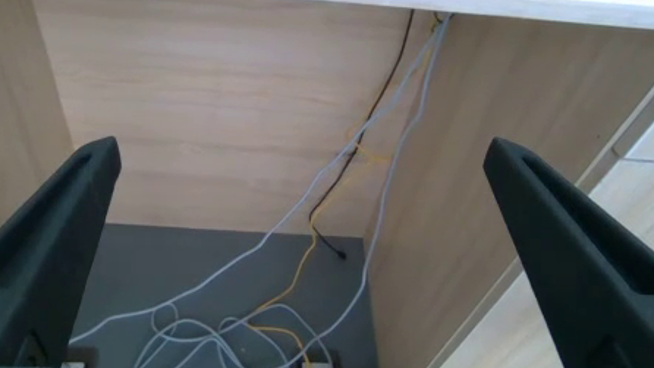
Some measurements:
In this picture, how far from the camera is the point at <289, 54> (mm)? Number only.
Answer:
926
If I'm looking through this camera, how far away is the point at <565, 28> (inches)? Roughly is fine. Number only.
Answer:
23
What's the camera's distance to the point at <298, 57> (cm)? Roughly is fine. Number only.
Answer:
93
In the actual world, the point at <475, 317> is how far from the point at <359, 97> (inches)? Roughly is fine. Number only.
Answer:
19
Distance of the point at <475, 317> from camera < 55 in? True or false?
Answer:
True.
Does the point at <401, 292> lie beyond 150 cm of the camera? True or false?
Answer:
False.
